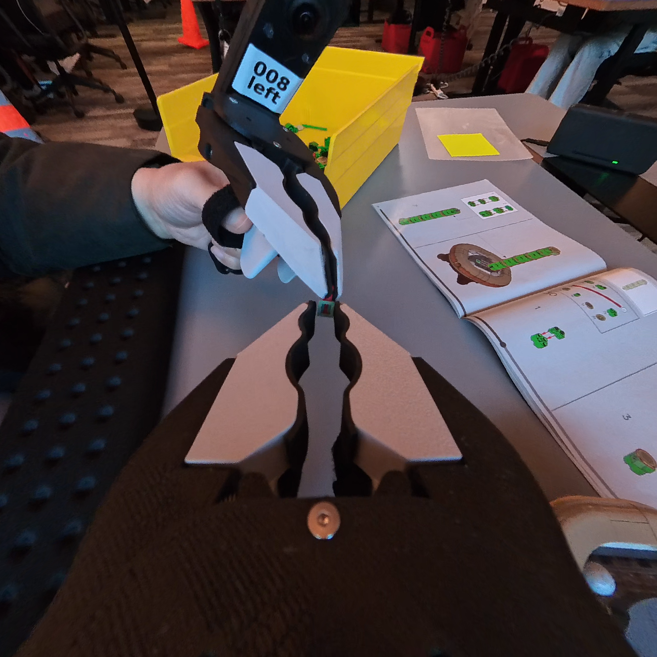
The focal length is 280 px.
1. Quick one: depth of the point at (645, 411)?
20.0 cm
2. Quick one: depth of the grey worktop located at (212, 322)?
25.2 cm
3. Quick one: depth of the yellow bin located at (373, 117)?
30.6 cm
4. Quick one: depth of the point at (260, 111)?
19.8 cm
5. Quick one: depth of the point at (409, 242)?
31.3 cm
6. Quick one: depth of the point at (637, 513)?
12.3 cm
